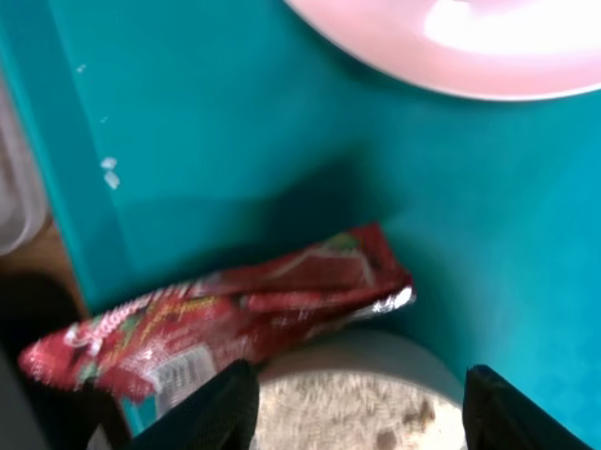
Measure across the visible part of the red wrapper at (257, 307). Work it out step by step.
True size ~ 12.9 cm
Edges: (63, 388), (391, 252)
Apparent size = sqrt((391 - 63)**2 + (388 - 252)**2) = 355 px
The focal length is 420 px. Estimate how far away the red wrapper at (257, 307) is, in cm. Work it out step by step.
Depth = focal length * true size / apparent size = 420 * 12.9 / 355 = 15.3 cm
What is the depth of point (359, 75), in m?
0.14
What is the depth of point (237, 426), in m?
0.08
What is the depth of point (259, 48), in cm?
14.4
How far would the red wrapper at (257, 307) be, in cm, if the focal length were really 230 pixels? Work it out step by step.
Depth = focal length * true size / apparent size = 230 * 12.9 / 355 = 8.4 cm
